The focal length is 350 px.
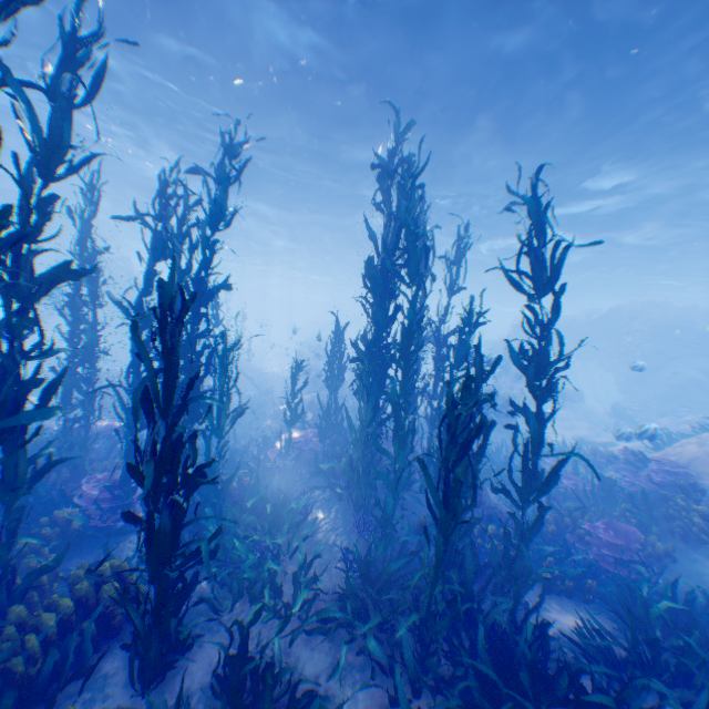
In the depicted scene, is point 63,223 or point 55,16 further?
point 63,223

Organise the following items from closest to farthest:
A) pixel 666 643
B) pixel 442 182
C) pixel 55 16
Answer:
pixel 666 643
pixel 55 16
pixel 442 182

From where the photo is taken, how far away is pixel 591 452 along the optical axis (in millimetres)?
13266

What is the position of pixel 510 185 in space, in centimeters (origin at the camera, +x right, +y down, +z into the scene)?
(748, -812, 1705)

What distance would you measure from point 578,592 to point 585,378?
35.2 metres

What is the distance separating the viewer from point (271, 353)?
49.2 meters

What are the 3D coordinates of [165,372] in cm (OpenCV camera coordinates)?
(-194, 19, 364)

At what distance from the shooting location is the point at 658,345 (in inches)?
992

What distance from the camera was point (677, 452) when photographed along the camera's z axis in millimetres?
10492

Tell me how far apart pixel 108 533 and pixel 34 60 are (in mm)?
15470

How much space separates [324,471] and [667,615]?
6645 millimetres

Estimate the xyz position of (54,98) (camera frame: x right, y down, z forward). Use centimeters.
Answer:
(-358, -306, 423)

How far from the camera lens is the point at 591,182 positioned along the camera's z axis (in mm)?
15984

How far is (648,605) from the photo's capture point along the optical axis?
6016 millimetres

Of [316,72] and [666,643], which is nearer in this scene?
[666,643]

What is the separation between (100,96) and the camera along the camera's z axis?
44.2ft

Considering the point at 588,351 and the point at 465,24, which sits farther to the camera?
the point at 588,351

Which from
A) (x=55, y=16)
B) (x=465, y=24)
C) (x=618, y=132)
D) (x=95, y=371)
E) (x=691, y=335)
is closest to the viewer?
(x=95, y=371)

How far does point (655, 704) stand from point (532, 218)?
6.31m

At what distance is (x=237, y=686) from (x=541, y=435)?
5186 mm

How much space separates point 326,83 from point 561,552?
590 inches

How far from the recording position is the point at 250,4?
9.06 meters

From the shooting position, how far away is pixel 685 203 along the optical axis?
55.8ft
